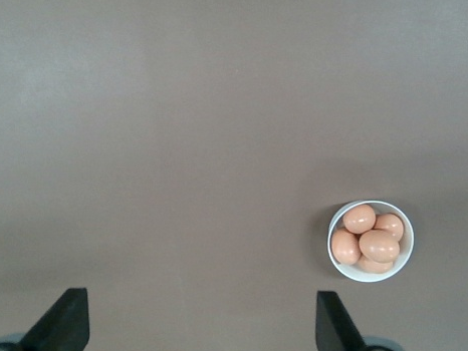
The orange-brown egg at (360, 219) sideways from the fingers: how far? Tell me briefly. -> Something like 18.8cm right.
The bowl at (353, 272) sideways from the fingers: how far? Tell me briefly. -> Something like 18.4cm right.
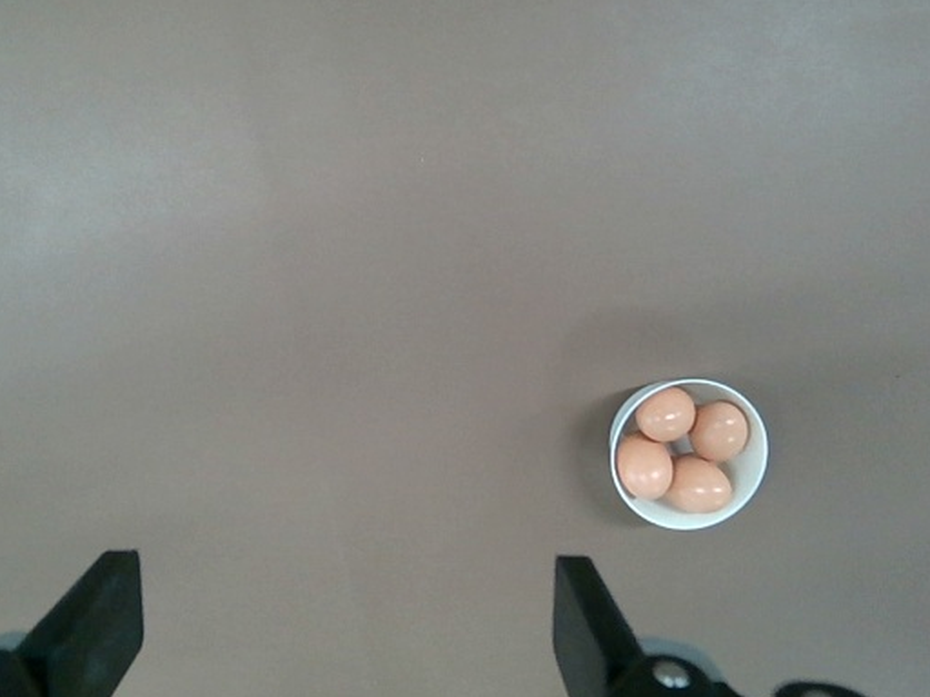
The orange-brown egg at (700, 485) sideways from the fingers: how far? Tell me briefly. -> Something like 23.4cm right.
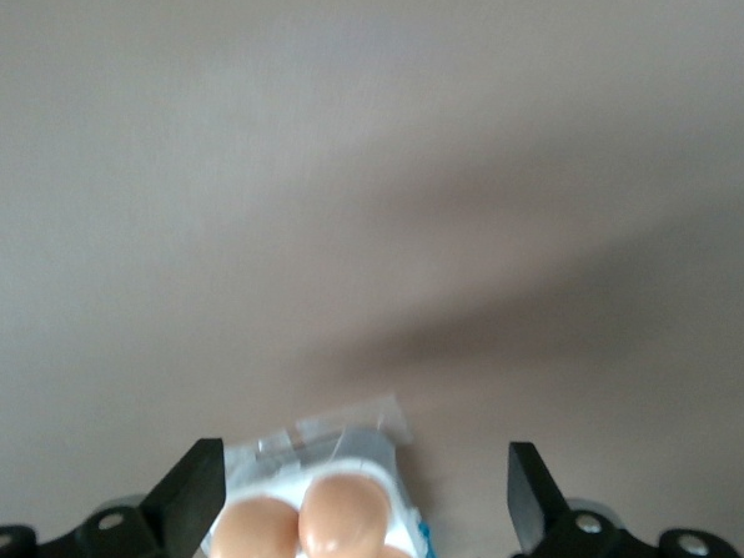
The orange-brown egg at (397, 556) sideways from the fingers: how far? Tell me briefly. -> Something like 0.9cm right.
